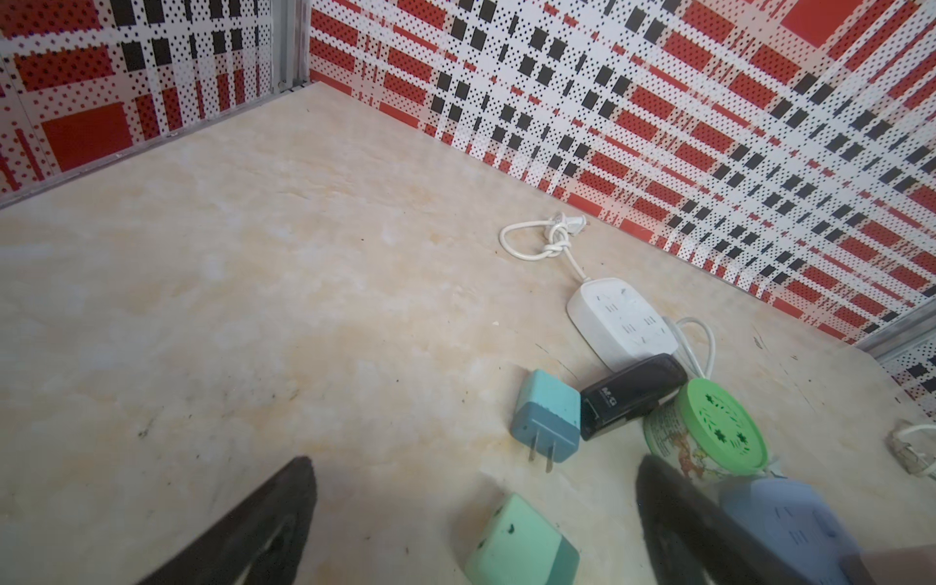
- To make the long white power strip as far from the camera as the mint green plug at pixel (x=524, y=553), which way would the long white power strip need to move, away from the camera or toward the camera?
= toward the camera
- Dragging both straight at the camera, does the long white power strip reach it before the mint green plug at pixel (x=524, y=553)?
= no
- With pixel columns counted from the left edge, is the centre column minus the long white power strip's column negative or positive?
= negative
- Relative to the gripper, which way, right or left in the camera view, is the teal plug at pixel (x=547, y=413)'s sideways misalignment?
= right
